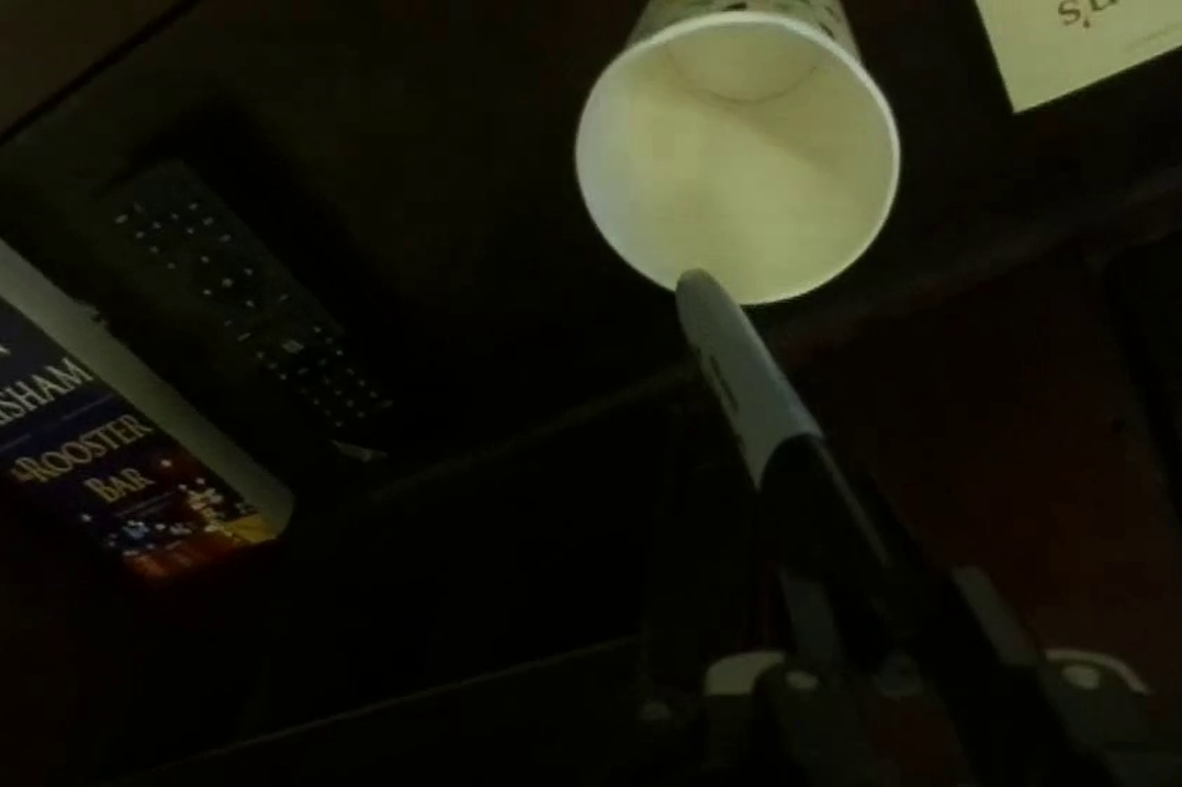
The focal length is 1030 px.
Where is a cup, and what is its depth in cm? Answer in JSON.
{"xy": [740, 154], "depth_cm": 33.0}
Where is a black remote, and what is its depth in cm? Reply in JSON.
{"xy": [255, 300], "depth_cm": 43.3}
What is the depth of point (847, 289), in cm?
44.9
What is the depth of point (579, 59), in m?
0.38
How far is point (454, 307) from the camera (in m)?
0.47
